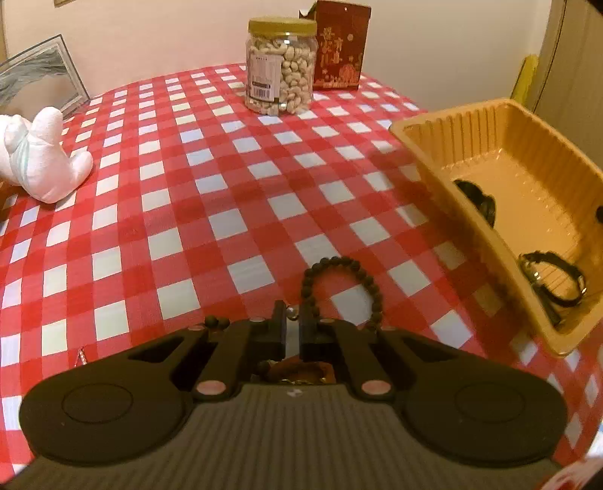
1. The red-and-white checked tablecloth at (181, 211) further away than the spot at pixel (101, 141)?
No
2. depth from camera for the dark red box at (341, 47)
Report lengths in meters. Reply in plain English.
In camera coordinates, the dark red box at (341, 47) has a depth of 0.385 m.
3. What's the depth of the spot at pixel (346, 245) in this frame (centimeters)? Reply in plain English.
From the viewpoint of this photo, the spot at pixel (346, 245) is 22.0 cm away.
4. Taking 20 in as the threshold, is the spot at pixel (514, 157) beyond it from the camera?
No
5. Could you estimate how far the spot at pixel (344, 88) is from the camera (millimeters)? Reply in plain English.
The spot at pixel (344, 88) lies at roughly 453 mm from the camera.
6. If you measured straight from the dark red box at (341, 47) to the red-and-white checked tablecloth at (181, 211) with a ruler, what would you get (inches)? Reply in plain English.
The estimated distance from the red-and-white checked tablecloth at (181, 211) to the dark red box at (341, 47) is 14.8 in.
